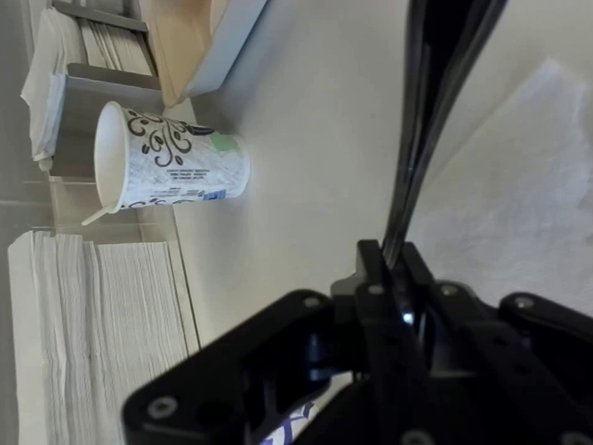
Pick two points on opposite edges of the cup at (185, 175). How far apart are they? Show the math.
Physical size ≈ 13.3 cm
Edge pixels: (93, 162), (246, 185)
Apparent size = √((246 - 93)² + (185 - 162)²) = 155 px
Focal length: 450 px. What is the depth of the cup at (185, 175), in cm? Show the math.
Distance = focal length · physical size / apparent size = 450 · 13.3 / 155 = 38.6 cm
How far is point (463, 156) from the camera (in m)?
0.239
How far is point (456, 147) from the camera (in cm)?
24.2
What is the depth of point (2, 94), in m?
0.665
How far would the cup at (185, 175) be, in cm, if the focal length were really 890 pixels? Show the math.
Distance = focal length · physical size / apparent size = 890 · 13.3 / 155 = 76.4 cm
